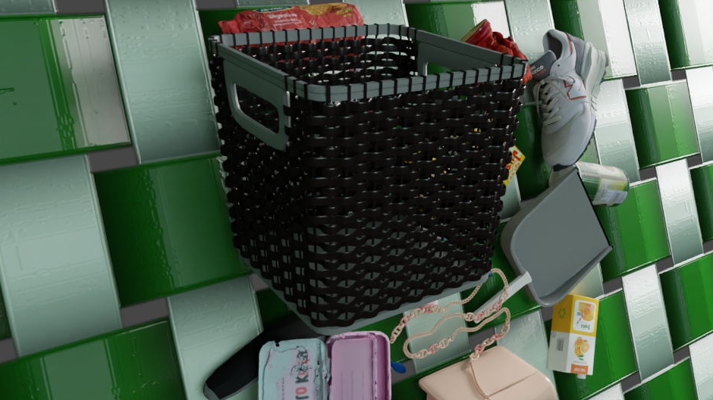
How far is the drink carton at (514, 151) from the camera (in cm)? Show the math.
Endpoints: (473, 128), (507, 186)
Physical span ≈ 9.8 cm
Span in the image = √((507 - 473)² + (186 - 128)²) = 67 px
Focal length ≈ 700 px
Distance from the camera = focal length × physical span / span in the image = 700 × 9.8 / 67 = 102.4 cm
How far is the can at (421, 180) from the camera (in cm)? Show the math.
Endpoints: (423, 139), (423, 214)
Physical span ≈ 10.1 cm
Span in the image = 214 - 139 = 75 px
Distance from the camera = focal length × physical span / span in the image = 700 × 10.1 / 75 = 94.3 cm
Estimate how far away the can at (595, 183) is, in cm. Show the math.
Endpoints: (549, 177), (628, 191)
Physical span ≈ 12.8 cm
Span in the image = √((628 - 549)² + (191 - 177)²) = 80 px
Distance from the camera = focal length × physical span / span in the image = 700 × 12.8 / 80 = 112.0 cm
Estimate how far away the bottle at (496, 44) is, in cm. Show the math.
Endpoints: (468, 32), (532, 77)
Physical span ≈ 11.2 cm
Span in the image = √((532 - 468)² + (77 - 32)²) = 78 px
Distance from the camera = focal length × physical span / span in the image = 700 × 11.2 / 78 = 100.5 cm
